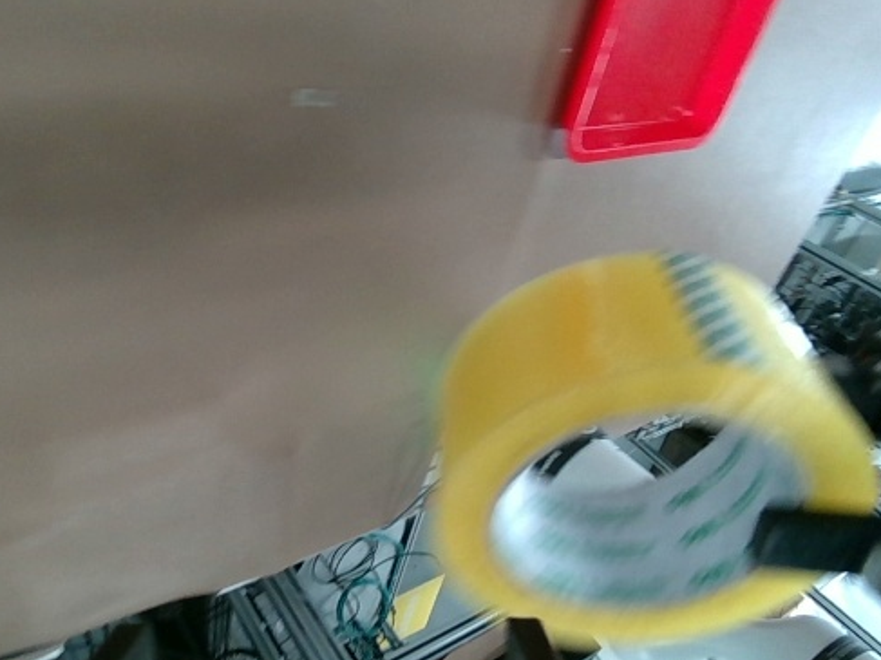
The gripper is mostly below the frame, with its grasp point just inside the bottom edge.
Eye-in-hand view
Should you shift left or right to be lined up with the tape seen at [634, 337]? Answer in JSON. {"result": "right"}
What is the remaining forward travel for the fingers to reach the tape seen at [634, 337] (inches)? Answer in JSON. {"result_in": 4.2}
